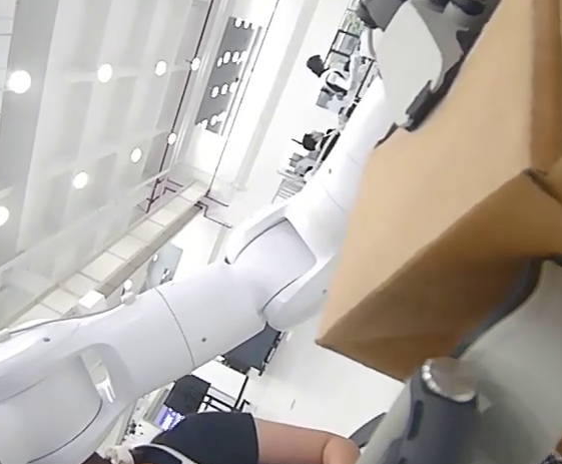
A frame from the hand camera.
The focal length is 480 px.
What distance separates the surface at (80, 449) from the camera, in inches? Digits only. 15.4
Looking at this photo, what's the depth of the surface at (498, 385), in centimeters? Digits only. 8.3
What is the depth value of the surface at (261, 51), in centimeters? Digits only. 668.1
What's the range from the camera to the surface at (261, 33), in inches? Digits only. 262.1
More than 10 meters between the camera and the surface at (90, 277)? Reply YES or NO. NO
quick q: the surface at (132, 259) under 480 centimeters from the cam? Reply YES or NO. NO
